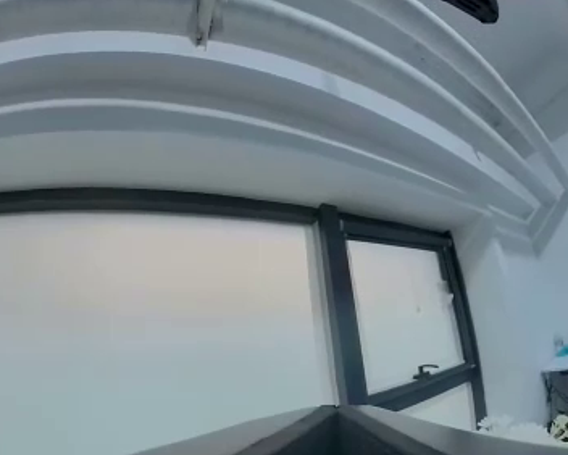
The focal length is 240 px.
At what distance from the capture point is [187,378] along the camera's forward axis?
66.5 cm

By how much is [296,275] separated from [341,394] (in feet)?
1.633

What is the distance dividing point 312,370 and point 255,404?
242mm

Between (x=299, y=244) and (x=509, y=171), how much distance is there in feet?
4.350

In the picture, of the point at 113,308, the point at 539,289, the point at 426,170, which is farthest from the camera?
the point at 539,289

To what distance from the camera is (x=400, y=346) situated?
3.045 ft

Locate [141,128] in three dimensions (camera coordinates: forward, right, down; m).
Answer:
(0.672, -0.405, -0.292)

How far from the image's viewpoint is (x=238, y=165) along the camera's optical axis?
0.845 m

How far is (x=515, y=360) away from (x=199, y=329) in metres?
1.505

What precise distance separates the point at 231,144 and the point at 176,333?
61.0 centimetres

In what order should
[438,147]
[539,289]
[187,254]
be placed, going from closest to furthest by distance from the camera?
[187,254] < [438,147] < [539,289]

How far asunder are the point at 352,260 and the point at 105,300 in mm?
954

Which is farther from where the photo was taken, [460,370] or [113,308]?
[460,370]

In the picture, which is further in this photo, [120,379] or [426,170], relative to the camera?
[426,170]

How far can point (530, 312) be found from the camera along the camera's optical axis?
107.7cm

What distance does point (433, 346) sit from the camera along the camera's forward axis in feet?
3.231

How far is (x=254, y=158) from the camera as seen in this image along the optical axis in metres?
0.820

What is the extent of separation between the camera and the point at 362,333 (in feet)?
2.957

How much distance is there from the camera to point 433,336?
1010 mm

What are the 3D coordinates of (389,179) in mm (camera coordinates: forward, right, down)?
(935, 413, -205)

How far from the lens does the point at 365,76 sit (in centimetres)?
76.2

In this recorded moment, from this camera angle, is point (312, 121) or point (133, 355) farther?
point (312, 121)

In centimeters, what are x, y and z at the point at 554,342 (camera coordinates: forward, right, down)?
(106.6, 213.2, 79.1)
